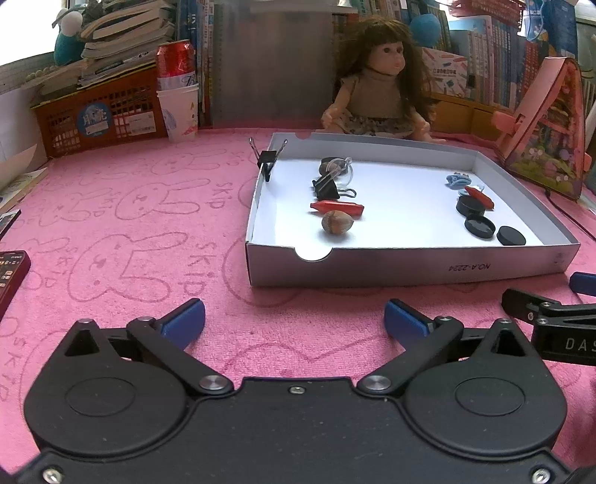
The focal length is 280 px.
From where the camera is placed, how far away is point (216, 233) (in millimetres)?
221

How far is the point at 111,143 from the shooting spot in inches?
18.70

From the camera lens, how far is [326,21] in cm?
40.5

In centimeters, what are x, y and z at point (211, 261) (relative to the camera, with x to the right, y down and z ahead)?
(-6.2, 1.9, 19.4)

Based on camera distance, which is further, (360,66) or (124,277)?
(360,66)

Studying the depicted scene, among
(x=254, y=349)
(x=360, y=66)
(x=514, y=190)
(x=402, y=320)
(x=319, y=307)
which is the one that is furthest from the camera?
(x=360, y=66)

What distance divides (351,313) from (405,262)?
0.045 meters

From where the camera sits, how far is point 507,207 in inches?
10.61

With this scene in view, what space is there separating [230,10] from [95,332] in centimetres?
55.6

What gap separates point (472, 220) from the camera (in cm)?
23.2

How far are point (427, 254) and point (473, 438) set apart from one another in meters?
0.131

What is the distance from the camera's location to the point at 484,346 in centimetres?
6.7

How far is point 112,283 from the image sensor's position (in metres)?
0.171

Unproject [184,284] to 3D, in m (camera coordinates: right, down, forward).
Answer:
(-0.076, 0.033, 0.175)

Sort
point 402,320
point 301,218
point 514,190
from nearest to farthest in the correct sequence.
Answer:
point 402,320 < point 301,218 < point 514,190

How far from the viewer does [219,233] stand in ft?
0.726

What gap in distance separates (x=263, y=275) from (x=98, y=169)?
37.9 cm

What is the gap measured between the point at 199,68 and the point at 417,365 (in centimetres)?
55.0

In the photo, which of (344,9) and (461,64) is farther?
(461,64)

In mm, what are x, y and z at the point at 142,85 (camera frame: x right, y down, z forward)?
(-297, -288, 416)

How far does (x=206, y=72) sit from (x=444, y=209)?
0.463 meters

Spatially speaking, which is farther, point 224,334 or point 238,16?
point 238,16

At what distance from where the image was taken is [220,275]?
18.4cm
